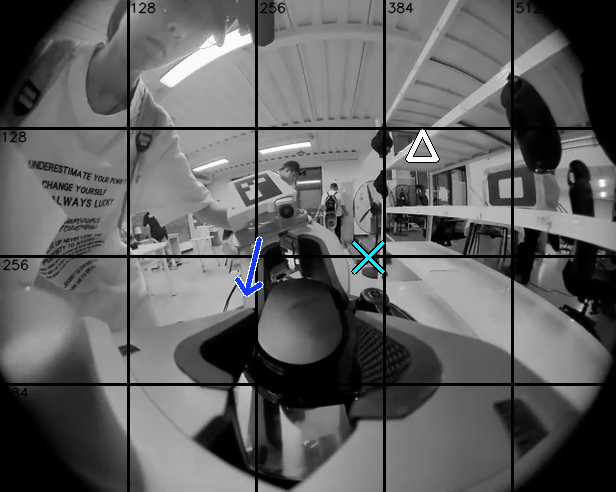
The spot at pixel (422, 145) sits 65 centimeters from the camera.
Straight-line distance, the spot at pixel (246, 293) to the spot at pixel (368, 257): 289 centimeters.
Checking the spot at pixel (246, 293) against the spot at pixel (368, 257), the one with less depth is the spot at pixel (246, 293).
